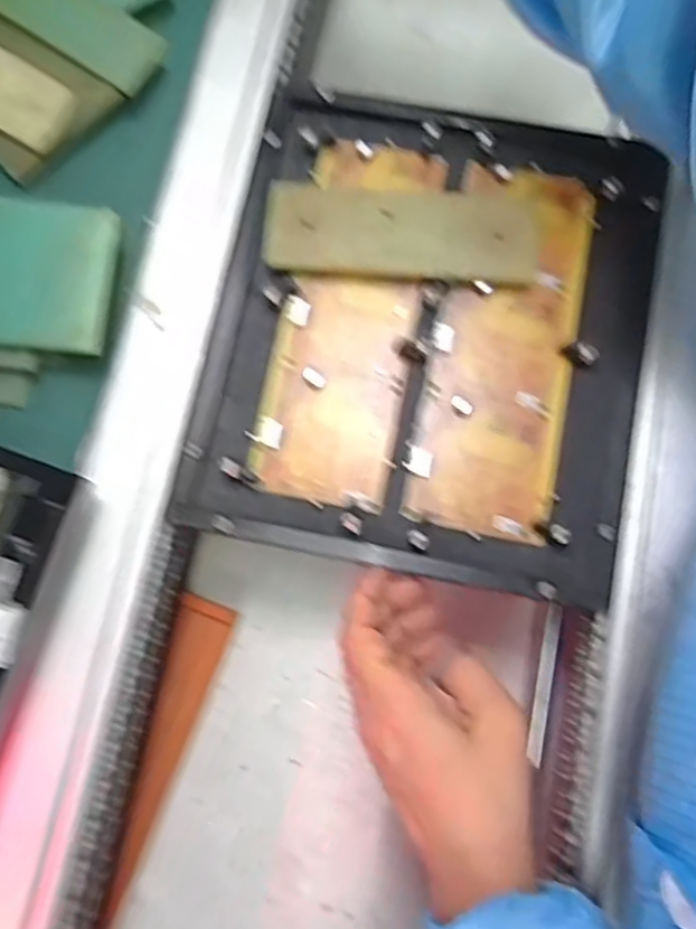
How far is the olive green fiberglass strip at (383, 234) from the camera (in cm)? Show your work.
Edge pixels: (264, 225), (538, 243)
True size ≈ 15.7 cm
Size in the image = √((538 - 264)² + (243 - 225)²) = 275 px
Focal length ≈ 740 px
Distance = focal length × true size / size in the image = 740 × 15.7 / 275 = 42.2 cm
